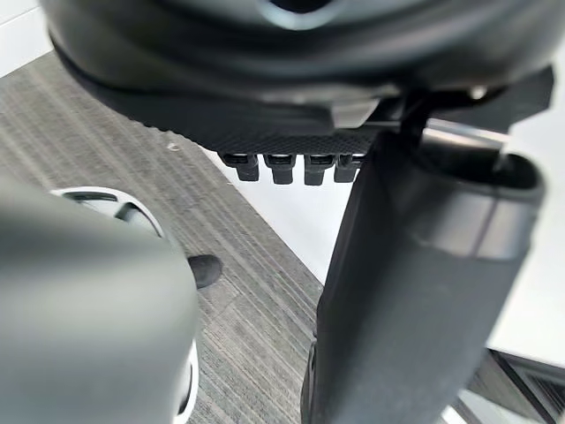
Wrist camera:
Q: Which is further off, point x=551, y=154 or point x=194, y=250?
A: point x=194, y=250
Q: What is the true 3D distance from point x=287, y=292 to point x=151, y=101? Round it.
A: about 0.58 metres
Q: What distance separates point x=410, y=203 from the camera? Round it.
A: about 0.04 metres
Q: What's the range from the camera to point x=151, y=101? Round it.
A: about 0.06 metres
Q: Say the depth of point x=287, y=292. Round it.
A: about 0.61 metres
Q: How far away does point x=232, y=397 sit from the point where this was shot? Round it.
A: about 0.55 metres
